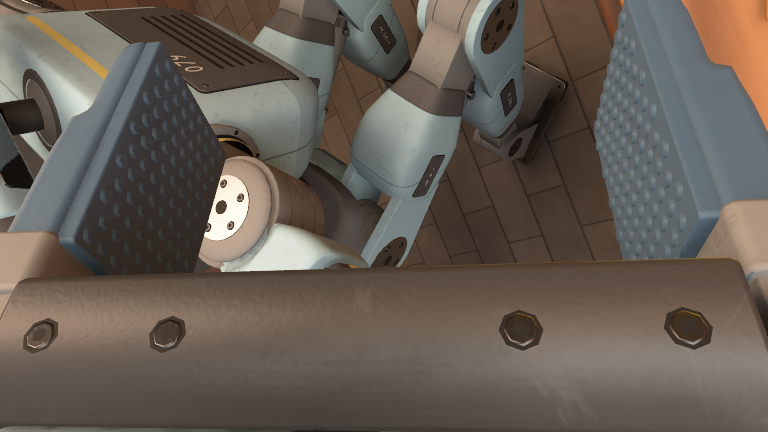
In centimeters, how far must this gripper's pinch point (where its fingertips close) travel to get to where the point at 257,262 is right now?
40.8

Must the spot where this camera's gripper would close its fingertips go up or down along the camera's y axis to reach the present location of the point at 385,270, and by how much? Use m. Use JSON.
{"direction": "down", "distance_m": 0.037}

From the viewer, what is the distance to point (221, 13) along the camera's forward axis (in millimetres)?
2058

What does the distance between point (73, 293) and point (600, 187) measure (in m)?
1.329

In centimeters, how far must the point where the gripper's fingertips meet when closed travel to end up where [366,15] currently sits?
107.3

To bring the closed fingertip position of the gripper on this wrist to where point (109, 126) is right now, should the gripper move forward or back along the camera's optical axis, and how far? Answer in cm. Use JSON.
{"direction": "back", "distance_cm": 2.3}

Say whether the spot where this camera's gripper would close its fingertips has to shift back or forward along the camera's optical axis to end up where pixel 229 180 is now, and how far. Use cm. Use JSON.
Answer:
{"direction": "forward", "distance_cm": 41.3}

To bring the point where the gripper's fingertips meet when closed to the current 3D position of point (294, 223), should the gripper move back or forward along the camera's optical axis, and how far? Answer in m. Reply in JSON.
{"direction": "forward", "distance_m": 0.420}

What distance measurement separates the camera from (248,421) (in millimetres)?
61

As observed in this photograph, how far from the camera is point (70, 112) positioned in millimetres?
588

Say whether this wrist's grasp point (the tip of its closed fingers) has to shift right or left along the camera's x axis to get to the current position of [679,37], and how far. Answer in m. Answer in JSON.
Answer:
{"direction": "right", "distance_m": 0.049}

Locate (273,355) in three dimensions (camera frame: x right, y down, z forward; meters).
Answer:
(-0.013, 0.017, 0.065)

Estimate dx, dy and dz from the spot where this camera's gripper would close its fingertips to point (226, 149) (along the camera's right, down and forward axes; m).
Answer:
(-0.173, -0.043, 0.472)

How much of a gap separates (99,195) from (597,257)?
54.20 inches

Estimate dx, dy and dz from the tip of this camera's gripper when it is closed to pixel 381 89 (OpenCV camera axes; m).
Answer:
(-0.009, -0.347, 1.516)

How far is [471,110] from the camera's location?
1035 mm

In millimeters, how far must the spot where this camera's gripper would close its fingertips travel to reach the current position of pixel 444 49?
776

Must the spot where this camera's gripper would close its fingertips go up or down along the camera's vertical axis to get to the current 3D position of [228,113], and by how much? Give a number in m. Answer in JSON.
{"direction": "up", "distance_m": 0.086}

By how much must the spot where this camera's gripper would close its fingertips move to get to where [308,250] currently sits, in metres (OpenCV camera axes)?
(-0.069, 0.060, 0.364)

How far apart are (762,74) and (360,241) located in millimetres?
679
